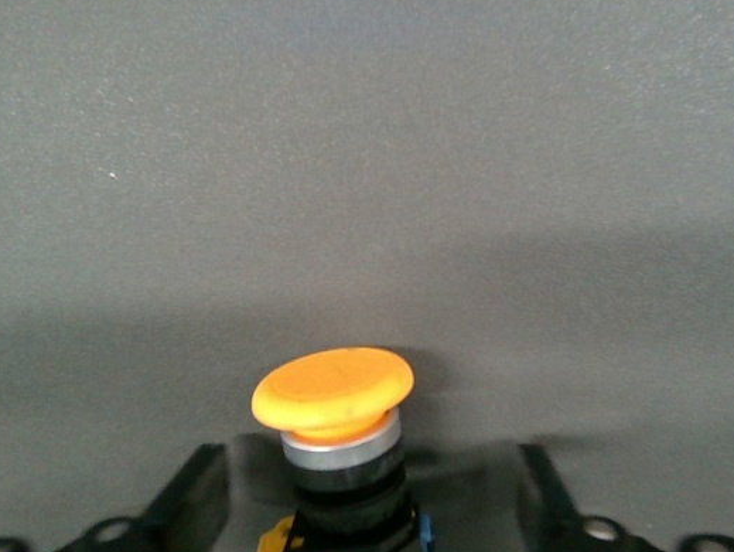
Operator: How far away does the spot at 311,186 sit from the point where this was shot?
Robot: 6 in
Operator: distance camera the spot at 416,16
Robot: 5 in
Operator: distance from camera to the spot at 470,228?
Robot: 6 in
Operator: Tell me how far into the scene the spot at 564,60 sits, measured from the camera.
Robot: 5 in
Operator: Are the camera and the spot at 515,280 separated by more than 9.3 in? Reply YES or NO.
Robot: NO
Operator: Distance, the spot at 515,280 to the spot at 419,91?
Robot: 2 in
